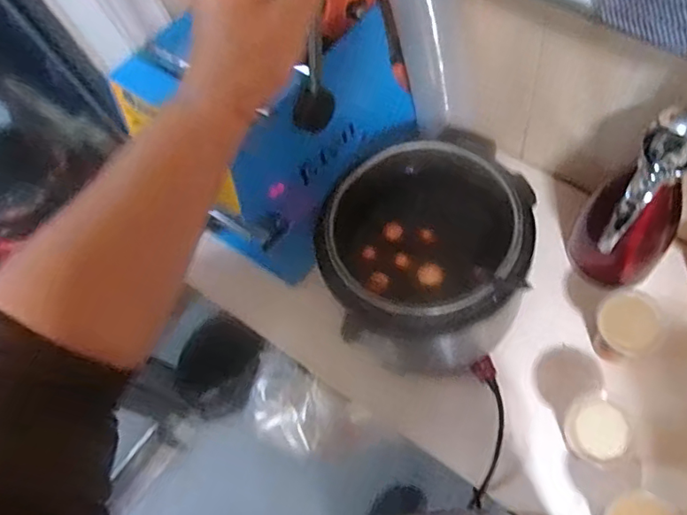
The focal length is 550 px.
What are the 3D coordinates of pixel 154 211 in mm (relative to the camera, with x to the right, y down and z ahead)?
(-106, -27, 342)

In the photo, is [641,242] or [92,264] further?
[641,242]

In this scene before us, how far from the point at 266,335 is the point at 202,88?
741 millimetres

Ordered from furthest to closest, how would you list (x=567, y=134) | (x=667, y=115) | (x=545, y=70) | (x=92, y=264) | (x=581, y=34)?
1. (x=567, y=134)
2. (x=545, y=70)
3. (x=581, y=34)
4. (x=667, y=115)
5. (x=92, y=264)

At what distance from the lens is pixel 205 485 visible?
5.289 ft

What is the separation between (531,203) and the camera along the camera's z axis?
67.4 centimetres

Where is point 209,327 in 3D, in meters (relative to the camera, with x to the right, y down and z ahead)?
(-0.320, 0.174, 1.449)

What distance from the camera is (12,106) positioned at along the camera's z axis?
151.4cm

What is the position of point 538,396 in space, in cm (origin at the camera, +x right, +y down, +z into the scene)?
(28.5, 20.3, 76.9)

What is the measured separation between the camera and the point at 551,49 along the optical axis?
717mm

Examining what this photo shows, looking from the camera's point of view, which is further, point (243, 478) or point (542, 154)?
point (243, 478)

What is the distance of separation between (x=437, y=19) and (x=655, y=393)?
2.126ft

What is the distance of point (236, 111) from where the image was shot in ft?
1.086

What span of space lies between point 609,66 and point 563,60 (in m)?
0.066

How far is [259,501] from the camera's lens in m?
1.631

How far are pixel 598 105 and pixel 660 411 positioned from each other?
472mm

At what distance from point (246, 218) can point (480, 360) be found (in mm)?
390

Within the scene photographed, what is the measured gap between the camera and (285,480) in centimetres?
164.6

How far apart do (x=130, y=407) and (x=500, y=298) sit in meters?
1.223

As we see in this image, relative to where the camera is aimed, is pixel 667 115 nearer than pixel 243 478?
Yes

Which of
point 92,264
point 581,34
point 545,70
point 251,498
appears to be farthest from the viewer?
point 251,498

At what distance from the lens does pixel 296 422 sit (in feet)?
3.281

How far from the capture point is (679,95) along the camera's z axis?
2.087 feet
